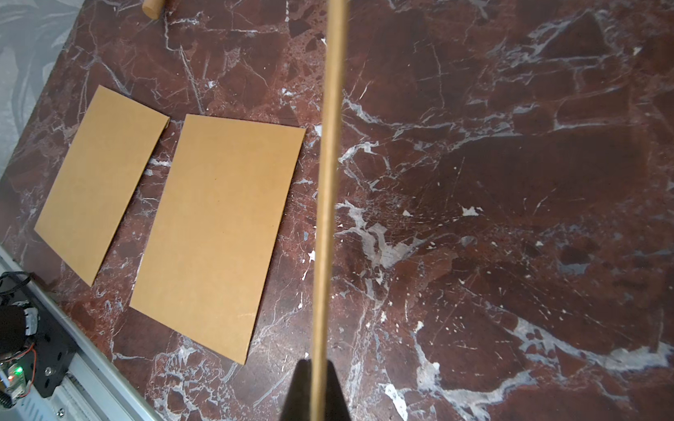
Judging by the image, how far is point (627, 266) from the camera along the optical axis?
213 millimetres

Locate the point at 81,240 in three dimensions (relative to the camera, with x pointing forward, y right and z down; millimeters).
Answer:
(351, -356, 38)

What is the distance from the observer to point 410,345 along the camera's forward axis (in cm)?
23.5

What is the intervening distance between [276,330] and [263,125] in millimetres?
206

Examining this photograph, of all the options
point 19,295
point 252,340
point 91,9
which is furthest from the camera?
point 91,9

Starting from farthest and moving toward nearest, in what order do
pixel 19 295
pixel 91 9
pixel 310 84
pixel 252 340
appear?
pixel 91 9 → pixel 19 295 → pixel 310 84 → pixel 252 340

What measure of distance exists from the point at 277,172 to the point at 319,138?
2.22 inches

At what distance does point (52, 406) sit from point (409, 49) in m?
0.573

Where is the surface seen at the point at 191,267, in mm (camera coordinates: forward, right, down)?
(298, -166, 60)

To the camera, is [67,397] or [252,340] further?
[67,397]

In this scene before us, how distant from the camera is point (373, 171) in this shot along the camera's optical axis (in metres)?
0.271

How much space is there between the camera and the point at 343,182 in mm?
276

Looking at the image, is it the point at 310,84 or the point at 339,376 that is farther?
the point at 310,84

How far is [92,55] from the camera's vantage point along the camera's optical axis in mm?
427

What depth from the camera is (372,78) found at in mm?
289

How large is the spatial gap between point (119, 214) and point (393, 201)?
350 mm

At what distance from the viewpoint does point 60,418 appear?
30.4cm

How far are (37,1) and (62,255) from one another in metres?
0.449

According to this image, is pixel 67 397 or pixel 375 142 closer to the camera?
pixel 375 142

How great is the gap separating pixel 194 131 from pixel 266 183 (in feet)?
0.420

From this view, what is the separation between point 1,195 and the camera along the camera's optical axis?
42.7cm

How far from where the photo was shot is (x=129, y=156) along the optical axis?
0.354 m

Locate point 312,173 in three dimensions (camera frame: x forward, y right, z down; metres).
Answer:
(0.287, -0.027, -0.036)
